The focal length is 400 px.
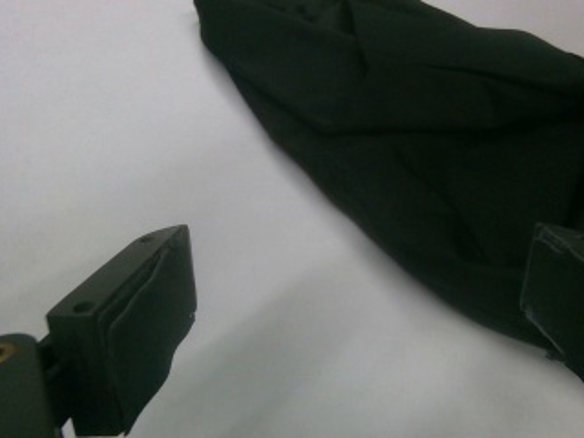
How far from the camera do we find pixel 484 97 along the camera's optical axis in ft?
0.653

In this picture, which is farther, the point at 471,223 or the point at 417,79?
the point at 417,79

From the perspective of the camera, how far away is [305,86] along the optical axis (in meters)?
0.198

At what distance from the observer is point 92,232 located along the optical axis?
0.155m

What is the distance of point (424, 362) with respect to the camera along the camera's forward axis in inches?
5.41

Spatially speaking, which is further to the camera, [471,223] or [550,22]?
[550,22]

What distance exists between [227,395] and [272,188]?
0.274 ft

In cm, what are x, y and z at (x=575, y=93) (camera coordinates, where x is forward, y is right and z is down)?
(20.0, 15.2, -6.7)

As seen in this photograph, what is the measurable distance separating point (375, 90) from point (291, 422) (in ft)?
0.505

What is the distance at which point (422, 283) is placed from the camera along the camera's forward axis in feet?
0.502

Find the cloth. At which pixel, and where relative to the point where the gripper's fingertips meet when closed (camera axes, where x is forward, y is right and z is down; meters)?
(444,154), offset (0.070, 0.054, -0.038)

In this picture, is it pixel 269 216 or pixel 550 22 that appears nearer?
pixel 269 216

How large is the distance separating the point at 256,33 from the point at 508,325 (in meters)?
0.186

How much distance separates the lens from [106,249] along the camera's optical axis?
5.98 inches

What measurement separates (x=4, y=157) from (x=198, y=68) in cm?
9.7

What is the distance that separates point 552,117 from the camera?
0.200 meters

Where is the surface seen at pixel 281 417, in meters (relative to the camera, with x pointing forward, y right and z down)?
(0.125, -0.003, 0.063)

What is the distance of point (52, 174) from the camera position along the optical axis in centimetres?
16.8
